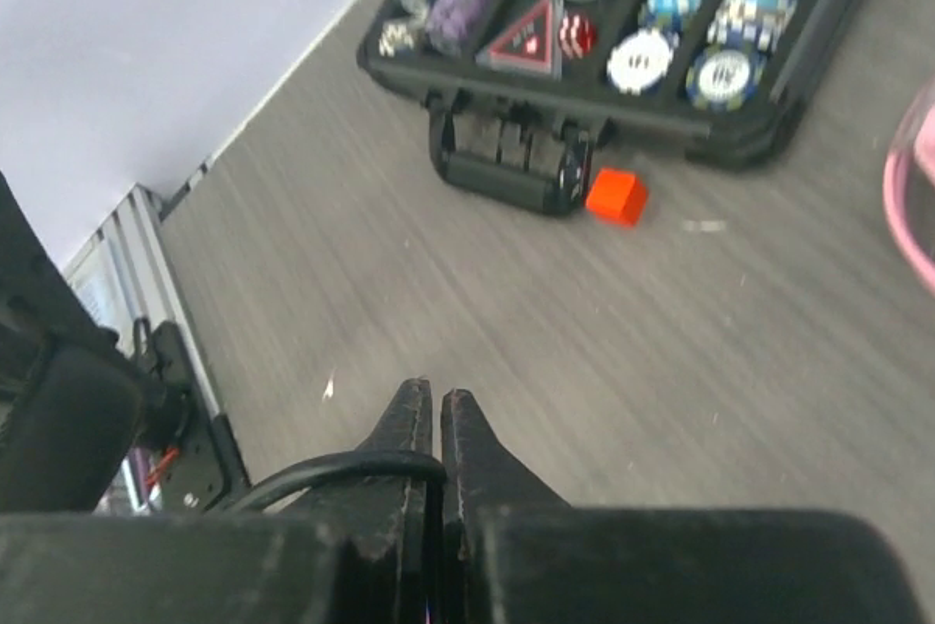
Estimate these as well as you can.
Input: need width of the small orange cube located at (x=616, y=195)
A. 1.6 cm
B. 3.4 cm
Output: B. 3.4 cm
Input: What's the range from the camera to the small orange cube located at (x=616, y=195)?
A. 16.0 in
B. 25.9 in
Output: A. 16.0 in
